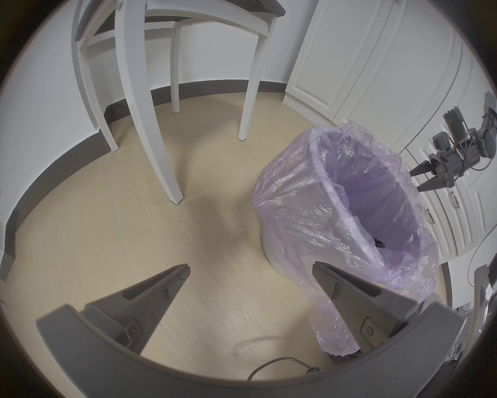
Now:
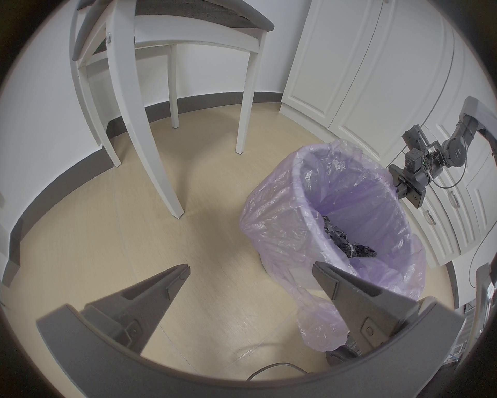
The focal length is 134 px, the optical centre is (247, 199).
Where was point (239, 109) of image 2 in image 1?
[243, 96]
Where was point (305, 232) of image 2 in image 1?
[329, 208]
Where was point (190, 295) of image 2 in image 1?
[188, 285]
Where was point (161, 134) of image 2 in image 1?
[160, 119]
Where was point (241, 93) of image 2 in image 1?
[246, 80]
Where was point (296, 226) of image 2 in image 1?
[319, 202]
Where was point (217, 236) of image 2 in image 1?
[218, 223]
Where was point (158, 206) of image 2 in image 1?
[156, 191]
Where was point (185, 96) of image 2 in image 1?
[188, 81]
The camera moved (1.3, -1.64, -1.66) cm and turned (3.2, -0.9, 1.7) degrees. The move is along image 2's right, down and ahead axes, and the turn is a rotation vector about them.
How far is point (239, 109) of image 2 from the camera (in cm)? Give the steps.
Same point in image 1: (243, 96)
Lens distortion: too large to triangulate
Depth ≈ 80.7 cm
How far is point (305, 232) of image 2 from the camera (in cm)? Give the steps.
Same point in image 1: (329, 208)
Lens distortion: too large to triangulate
Depth ≈ 9.9 cm
